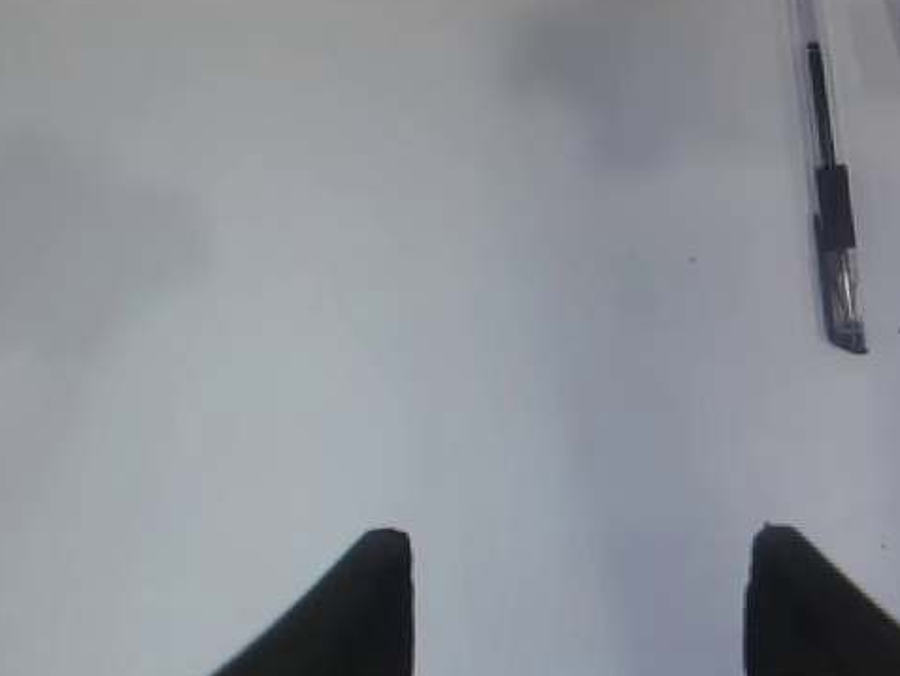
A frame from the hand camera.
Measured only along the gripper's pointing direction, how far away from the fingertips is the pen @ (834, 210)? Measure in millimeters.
223 millimeters
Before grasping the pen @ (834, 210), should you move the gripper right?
yes
